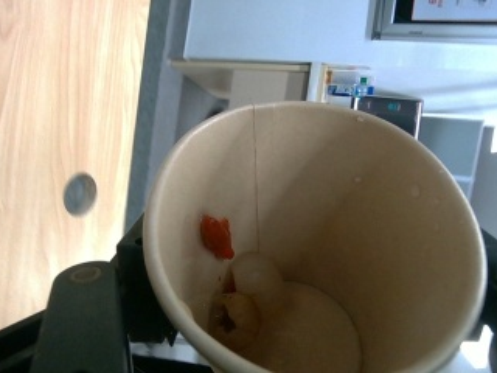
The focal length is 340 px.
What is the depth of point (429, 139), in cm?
202.4
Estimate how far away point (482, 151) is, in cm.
203.1
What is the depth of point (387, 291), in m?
0.099
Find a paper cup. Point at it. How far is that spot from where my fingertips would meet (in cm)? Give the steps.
Where the fingertips would meet: pixel (291, 206), depth ≈ 11.2 cm
Paper cup: pixel (337, 198), depth ≈ 11.8 cm
Forward = object depth - fingertip depth = 11.8 - 11.2 = 0.6 cm
Right of the fingertips ≈ 1.7 cm
Down from the fingertips ≈ -0.2 cm
Straight-line distance = √(forward² + right² + down²) = √(0.6² + 1.7² + (-0.2)²) = 1.8 cm
